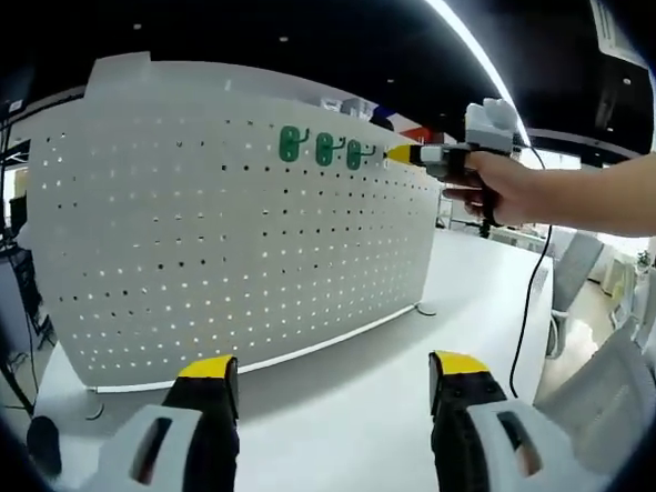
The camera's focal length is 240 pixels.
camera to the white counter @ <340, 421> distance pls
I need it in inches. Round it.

9

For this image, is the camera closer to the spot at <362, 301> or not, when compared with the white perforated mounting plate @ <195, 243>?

No

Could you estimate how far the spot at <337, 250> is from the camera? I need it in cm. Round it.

35

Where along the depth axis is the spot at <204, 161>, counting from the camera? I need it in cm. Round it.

21

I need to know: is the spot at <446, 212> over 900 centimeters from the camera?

No

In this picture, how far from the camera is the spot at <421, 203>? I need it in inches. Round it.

18

